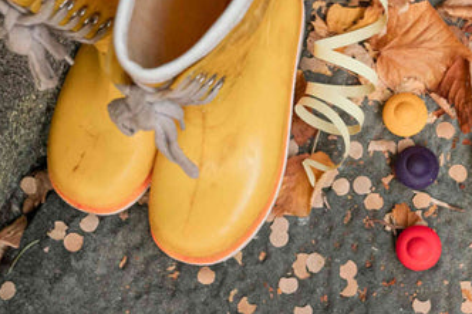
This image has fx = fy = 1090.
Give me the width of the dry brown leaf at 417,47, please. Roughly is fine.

5 cm.

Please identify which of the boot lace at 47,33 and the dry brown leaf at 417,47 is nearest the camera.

The boot lace.

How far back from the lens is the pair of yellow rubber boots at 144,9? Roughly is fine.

53 cm.

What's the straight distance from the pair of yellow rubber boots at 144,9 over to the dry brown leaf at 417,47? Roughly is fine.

21 cm.

